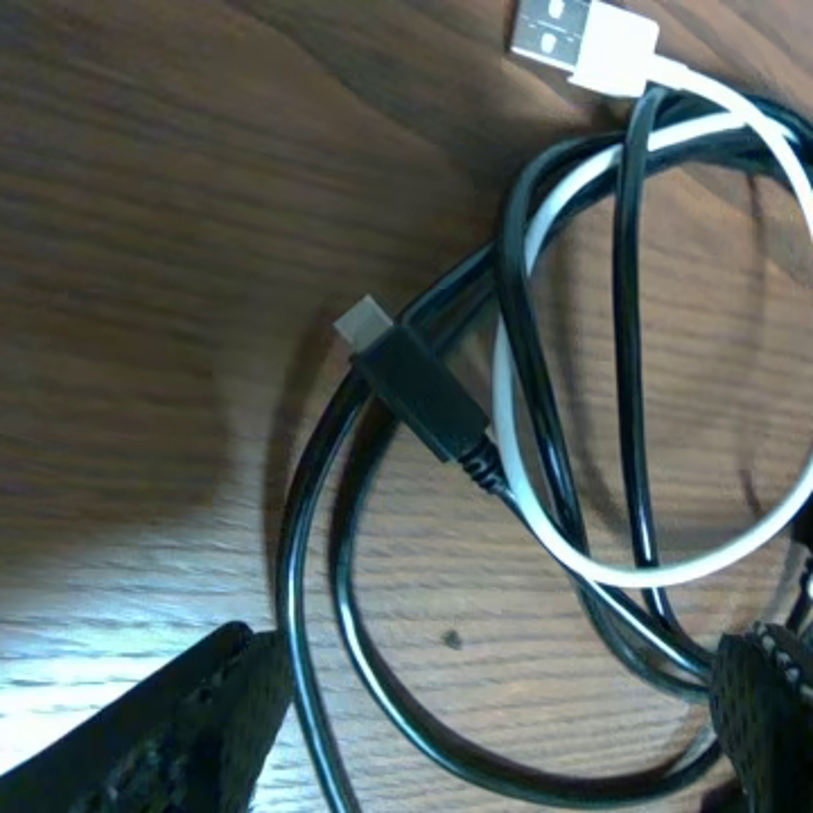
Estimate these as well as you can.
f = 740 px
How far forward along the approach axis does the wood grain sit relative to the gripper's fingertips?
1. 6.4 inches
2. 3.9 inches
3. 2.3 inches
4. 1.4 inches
4
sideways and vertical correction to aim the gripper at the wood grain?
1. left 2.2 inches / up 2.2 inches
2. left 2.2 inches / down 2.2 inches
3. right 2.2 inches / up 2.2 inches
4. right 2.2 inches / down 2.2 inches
1
